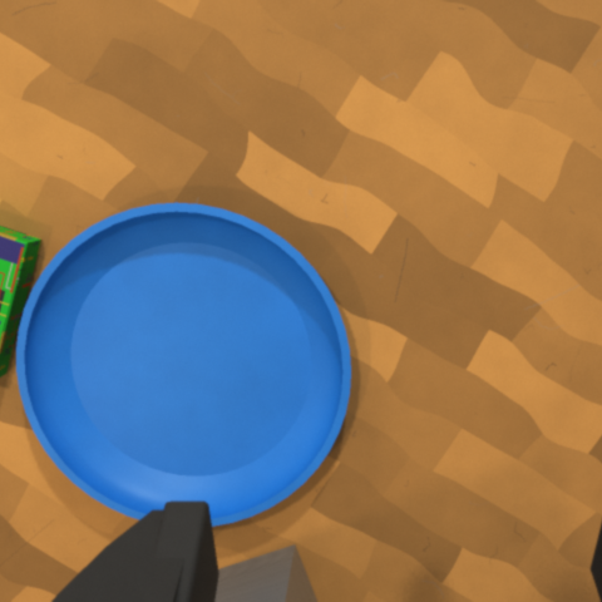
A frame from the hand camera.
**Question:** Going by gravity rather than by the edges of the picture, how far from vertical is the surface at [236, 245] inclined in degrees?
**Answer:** 62°

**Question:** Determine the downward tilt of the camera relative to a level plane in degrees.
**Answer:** 79°

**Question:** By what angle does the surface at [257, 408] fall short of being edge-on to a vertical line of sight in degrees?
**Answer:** 90°

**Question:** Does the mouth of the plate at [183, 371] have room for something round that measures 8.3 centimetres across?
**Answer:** yes

